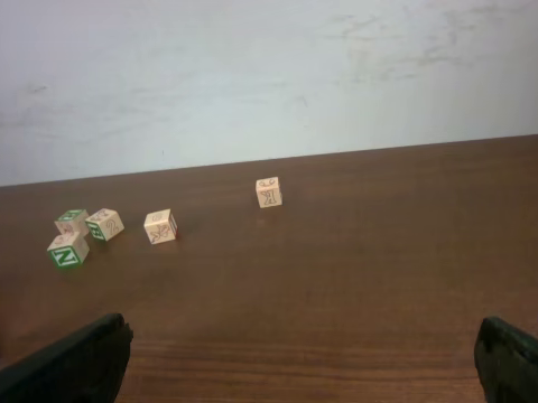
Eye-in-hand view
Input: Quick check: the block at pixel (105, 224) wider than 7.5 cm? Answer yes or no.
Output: No
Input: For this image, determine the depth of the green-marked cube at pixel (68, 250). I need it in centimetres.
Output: ~43.4 cm
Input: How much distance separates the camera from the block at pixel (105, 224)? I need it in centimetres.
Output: ~47.8 cm
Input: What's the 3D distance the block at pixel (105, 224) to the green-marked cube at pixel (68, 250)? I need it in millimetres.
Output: ~56 mm
